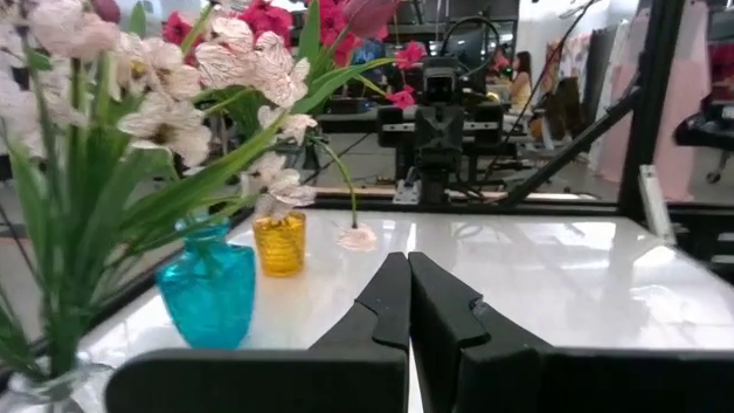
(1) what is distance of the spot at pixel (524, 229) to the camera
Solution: 623 millimeters
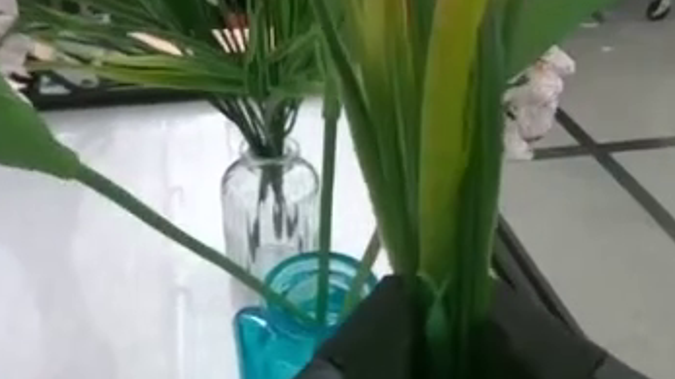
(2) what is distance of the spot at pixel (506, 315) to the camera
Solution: 87 millimeters
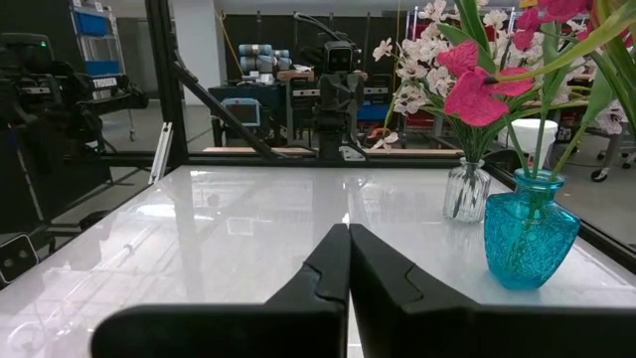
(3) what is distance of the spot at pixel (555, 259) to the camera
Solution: 326 millimeters
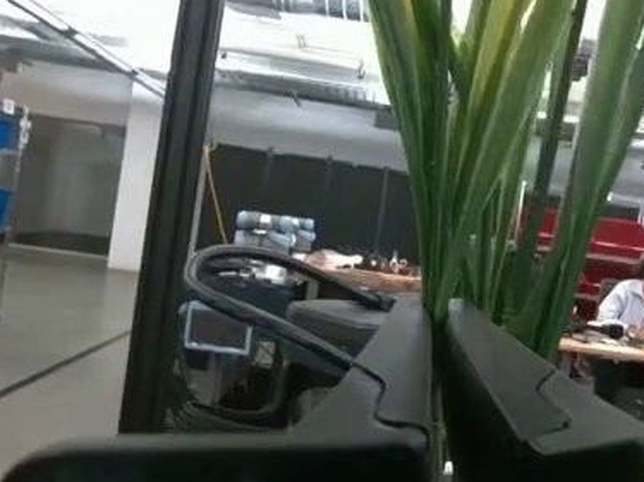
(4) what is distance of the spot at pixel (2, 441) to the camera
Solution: 2765 millimeters
